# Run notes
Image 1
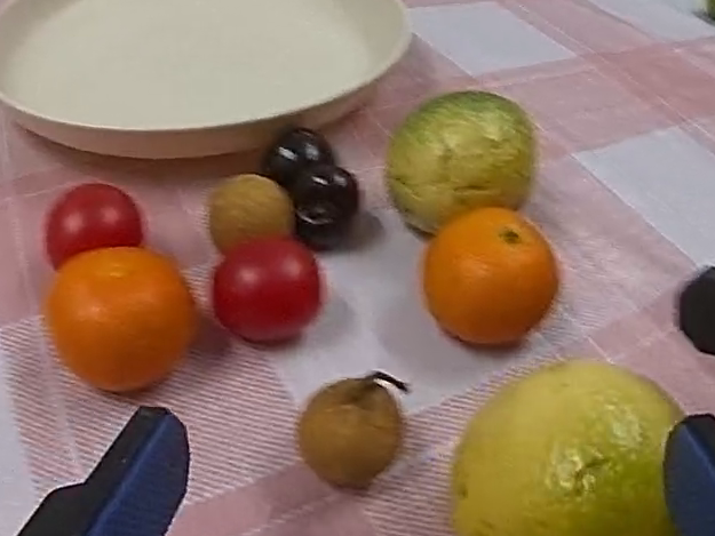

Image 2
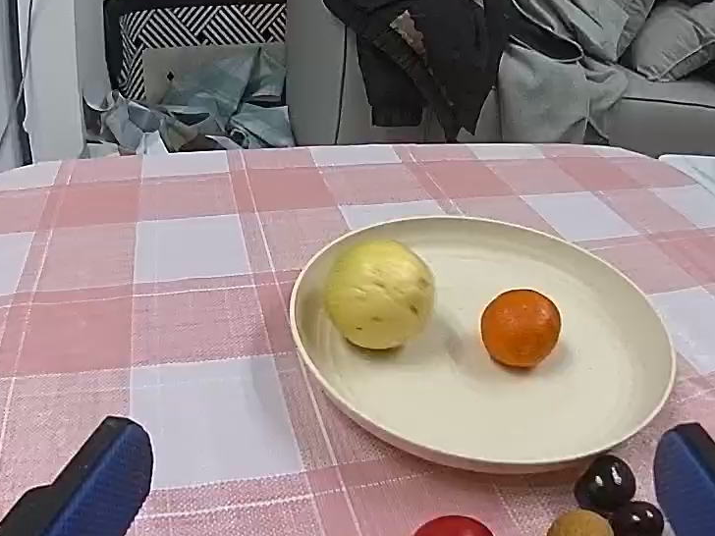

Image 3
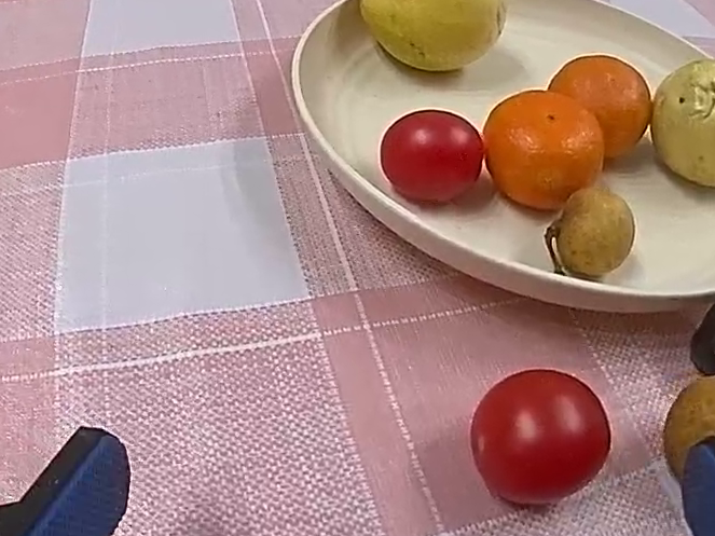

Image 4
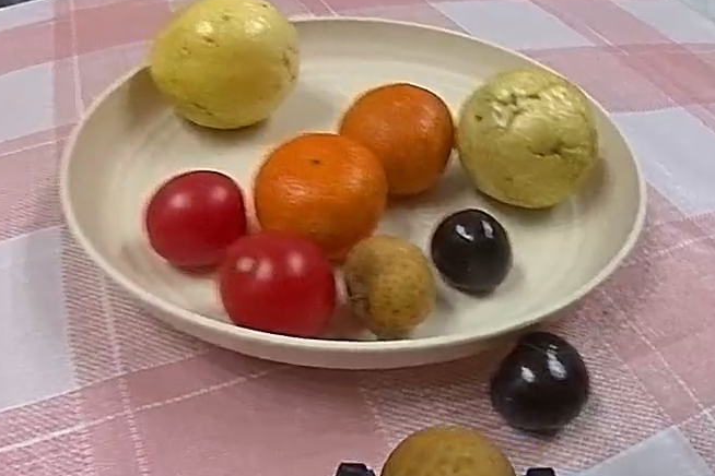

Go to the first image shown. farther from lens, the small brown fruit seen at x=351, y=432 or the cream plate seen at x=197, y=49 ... The cream plate.
